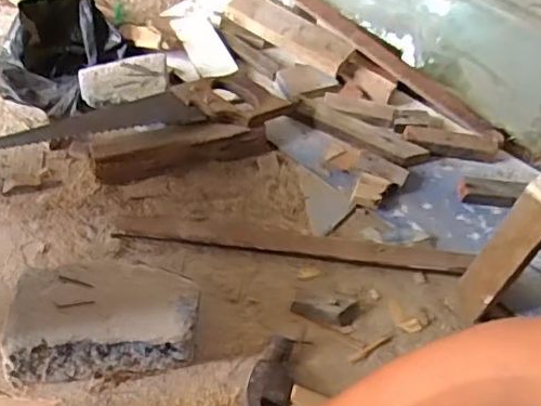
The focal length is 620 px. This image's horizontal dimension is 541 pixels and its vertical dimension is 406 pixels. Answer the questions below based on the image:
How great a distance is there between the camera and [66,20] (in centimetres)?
91.2

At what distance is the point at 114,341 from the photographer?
0.610 m

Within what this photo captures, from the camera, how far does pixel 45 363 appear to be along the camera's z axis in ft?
2.018

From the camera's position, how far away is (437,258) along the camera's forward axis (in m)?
0.795

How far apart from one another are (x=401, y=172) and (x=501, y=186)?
12.6 cm

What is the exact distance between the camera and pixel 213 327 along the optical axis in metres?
0.707

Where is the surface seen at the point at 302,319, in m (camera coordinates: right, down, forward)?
(0.035, 0.138, 0.722)

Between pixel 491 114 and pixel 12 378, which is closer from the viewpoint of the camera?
pixel 12 378

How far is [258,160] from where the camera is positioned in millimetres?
882

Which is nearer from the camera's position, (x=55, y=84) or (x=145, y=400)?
(x=145, y=400)

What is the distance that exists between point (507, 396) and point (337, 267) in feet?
1.561

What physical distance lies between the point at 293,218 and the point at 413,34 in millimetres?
364

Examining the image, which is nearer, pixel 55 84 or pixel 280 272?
pixel 280 272

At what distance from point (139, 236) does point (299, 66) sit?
1.261 ft

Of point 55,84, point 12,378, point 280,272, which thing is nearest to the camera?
point 12,378

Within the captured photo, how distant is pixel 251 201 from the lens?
835 mm

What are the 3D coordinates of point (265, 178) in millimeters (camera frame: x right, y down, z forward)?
(-11, -31, 863)

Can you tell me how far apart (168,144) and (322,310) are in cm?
30.2

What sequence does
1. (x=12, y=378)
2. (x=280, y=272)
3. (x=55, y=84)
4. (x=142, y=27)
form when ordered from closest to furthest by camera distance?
(x=12, y=378) → (x=280, y=272) → (x=55, y=84) → (x=142, y=27)

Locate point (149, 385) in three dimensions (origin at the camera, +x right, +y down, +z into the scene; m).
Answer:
(-0.133, 0.202, 0.652)

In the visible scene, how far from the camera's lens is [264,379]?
2.106ft

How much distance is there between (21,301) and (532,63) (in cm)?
76.0

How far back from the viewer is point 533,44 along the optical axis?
948mm
